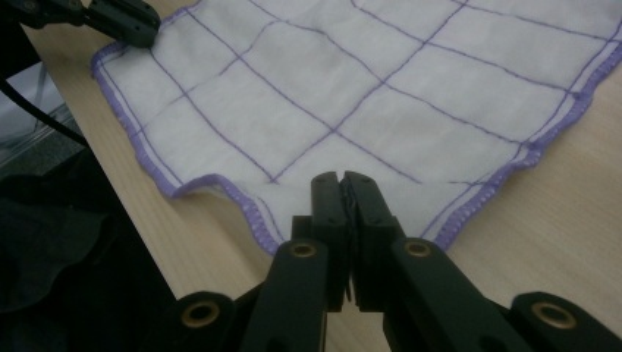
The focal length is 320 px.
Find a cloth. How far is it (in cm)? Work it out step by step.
Location: (382, 88)
Endpoints: (125, 126), (566, 126)
Span in pixels = 566 - 125 = 441 px
Physical span ≈ 25.3 cm
Distance = focal length × physical span / span in pixels = 320 × 25.3 / 441 = 18.4 cm
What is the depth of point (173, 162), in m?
0.187
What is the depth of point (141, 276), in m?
0.256
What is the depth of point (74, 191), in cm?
30.4
